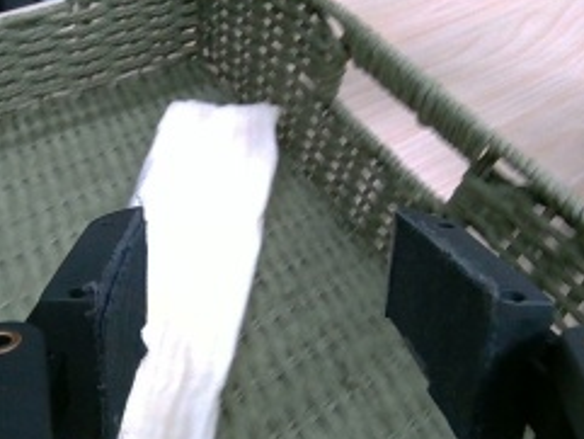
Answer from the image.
lens-to-point (219, 369) distance: 9.0 in.
depth to the cloth at pixel (212, 195): 11.3 in.
estimated depth of point (510, 69): 18.0 in.
relative depth point (546, 20) wrt point (434, 173): 5.9 in.
point (425, 241) depth: 3.7 in.
point (255, 32) depth: 12.2 in.
